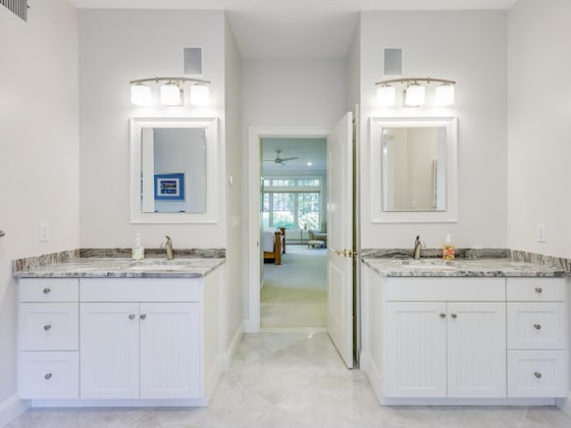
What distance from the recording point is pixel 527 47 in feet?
8.05

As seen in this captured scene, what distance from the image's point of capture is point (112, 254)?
276cm

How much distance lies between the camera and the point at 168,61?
2755 millimetres

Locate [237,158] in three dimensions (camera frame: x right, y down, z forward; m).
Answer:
(-0.45, -0.52, 3.31)

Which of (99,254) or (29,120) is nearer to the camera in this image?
(29,120)

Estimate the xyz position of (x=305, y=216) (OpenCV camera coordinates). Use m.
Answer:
(0.74, 0.09, 12.87)

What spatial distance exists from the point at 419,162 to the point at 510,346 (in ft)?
4.60

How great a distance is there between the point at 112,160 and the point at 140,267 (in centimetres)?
94

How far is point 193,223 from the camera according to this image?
2745 millimetres

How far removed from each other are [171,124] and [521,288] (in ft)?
8.78

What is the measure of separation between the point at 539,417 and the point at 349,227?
1663mm

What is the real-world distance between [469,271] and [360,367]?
118 centimetres

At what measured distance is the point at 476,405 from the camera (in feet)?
7.13

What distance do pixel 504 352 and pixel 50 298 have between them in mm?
2772

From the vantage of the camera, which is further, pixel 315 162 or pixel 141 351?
pixel 315 162

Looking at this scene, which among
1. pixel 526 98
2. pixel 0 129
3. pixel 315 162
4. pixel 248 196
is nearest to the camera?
pixel 0 129

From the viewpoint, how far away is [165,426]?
2.05 meters

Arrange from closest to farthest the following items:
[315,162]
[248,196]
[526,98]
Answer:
[526,98]
[248,196]
[315,162]

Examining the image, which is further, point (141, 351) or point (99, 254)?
point (99, 254)

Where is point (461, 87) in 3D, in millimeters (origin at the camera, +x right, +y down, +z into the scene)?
(1378, -993, 2702)

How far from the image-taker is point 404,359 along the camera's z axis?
84.5 inches

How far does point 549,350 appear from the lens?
209 cm

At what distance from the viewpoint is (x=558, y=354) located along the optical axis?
2.09 metres
